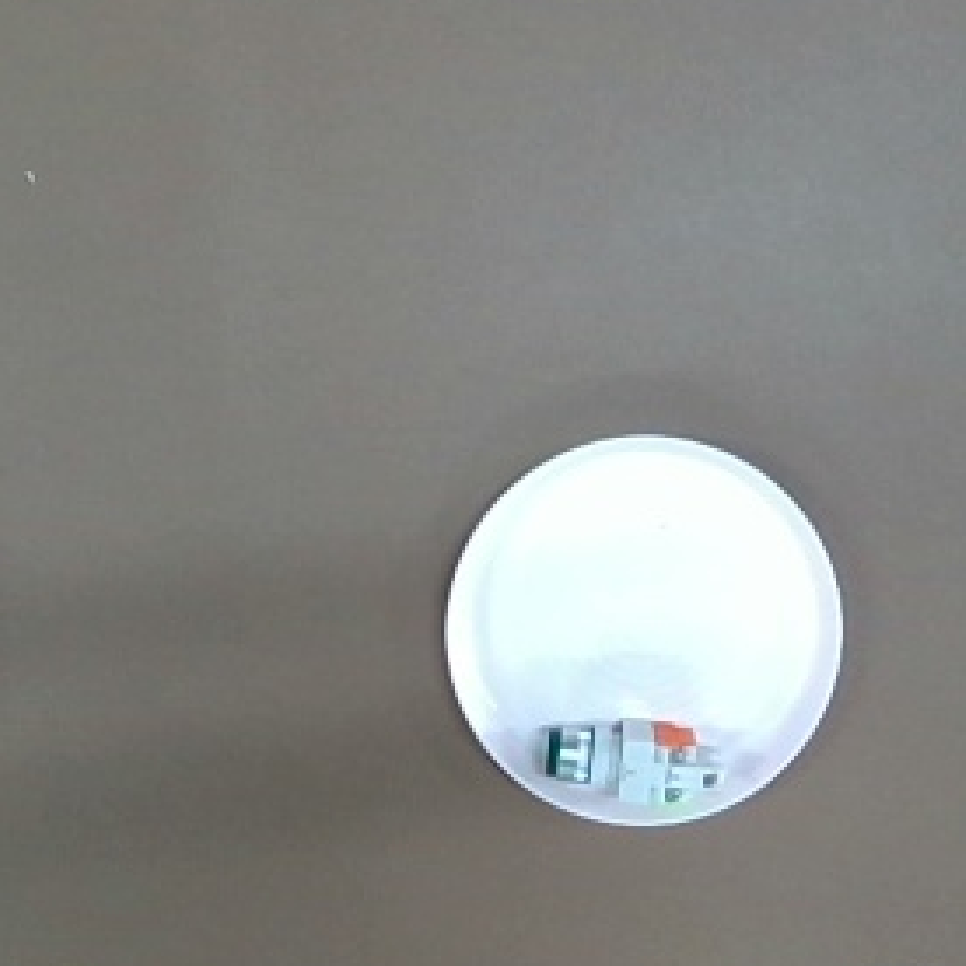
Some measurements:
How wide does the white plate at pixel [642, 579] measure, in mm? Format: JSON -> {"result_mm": 183}
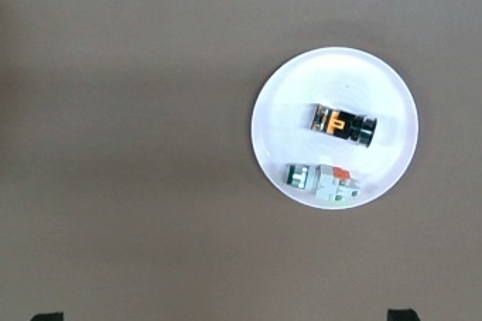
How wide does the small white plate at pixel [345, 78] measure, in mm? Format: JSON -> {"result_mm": 185}
